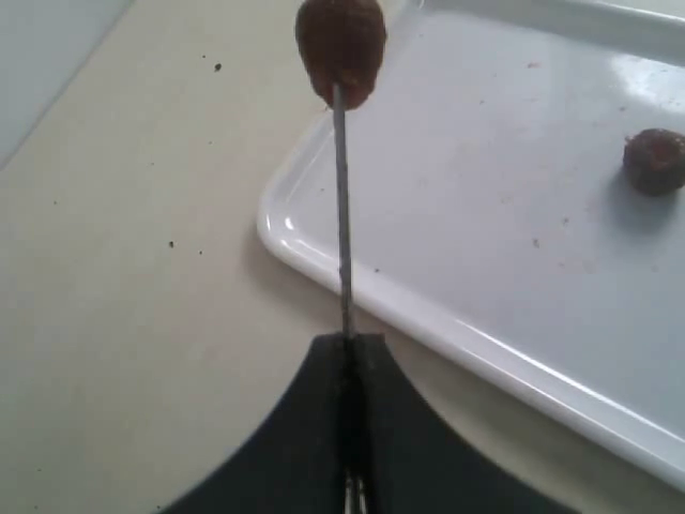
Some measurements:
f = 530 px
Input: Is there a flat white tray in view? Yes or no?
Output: yes
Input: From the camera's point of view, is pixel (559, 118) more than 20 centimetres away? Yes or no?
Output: yes
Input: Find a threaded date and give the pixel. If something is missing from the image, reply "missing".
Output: (339, 47)
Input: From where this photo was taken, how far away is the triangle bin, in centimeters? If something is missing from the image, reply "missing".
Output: missing
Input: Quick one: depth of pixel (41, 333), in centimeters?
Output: ~28.5 centimetres
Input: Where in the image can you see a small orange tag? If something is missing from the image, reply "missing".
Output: missing
